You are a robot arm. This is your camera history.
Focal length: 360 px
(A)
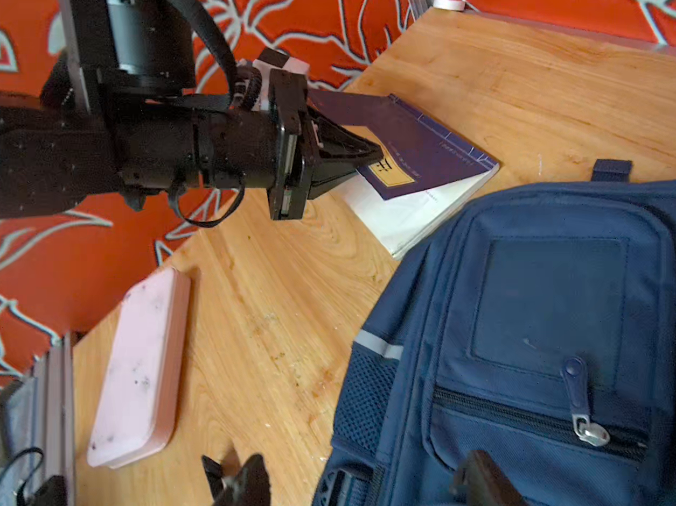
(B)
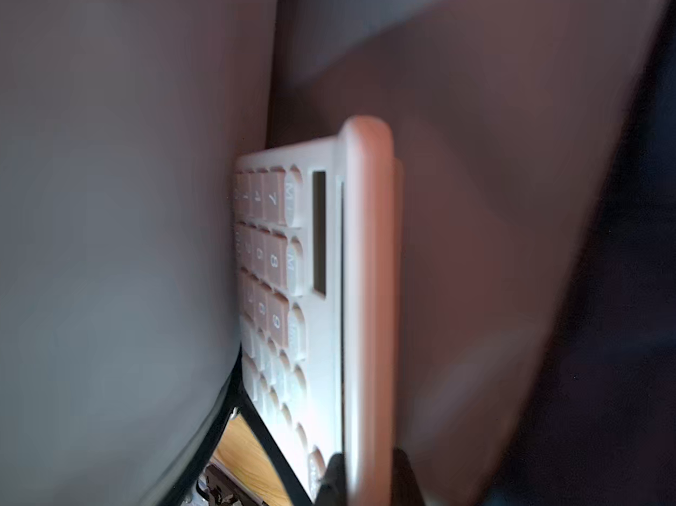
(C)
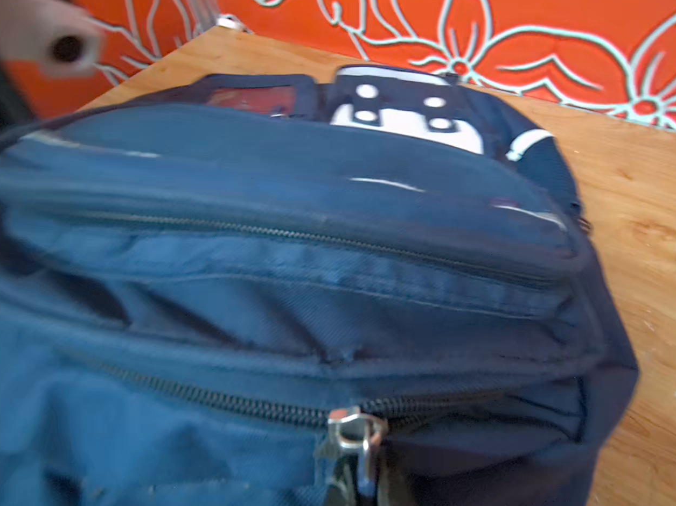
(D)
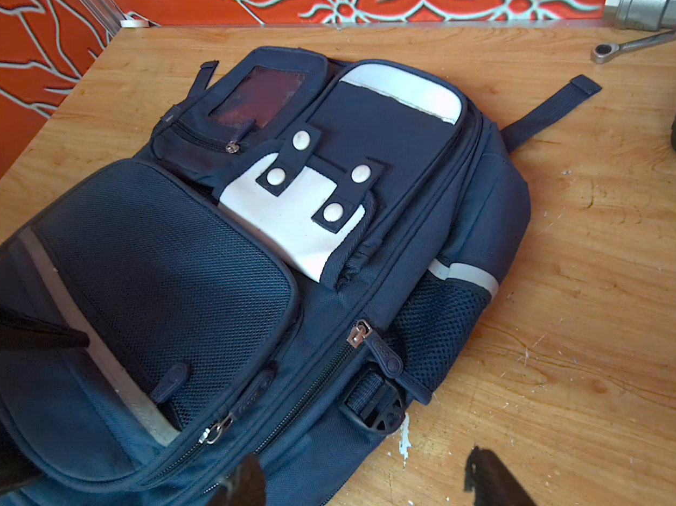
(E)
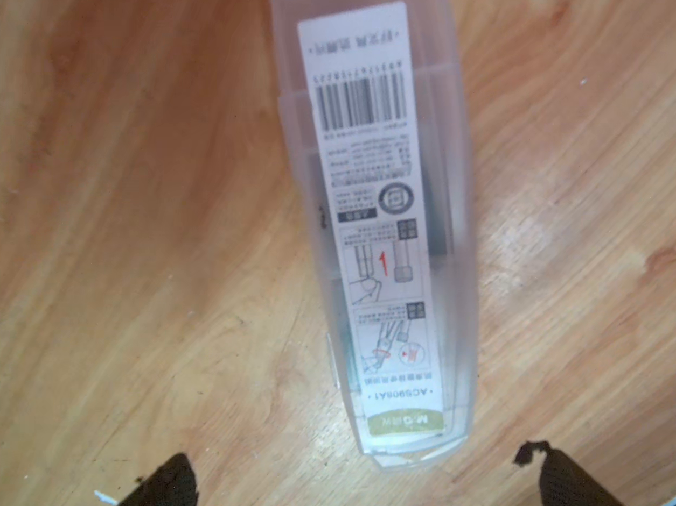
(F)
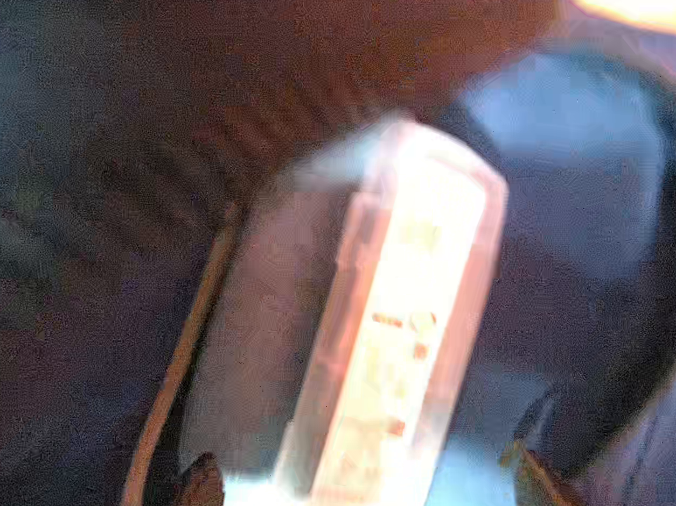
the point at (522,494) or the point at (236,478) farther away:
The point at (236,478)
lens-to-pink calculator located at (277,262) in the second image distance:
4.9 in
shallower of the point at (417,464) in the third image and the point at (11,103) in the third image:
The point at (417,464) in the third image
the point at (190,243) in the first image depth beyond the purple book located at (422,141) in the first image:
5.6 in
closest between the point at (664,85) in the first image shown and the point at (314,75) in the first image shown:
The point at (664,85) in the first image shown
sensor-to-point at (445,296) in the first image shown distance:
10.0 in
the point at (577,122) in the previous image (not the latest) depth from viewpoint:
3.9 in
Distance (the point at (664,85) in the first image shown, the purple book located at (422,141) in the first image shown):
8.7 in
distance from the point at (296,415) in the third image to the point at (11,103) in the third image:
6.9 in
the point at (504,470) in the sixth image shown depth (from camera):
5.4 in
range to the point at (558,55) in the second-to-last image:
3.7 in
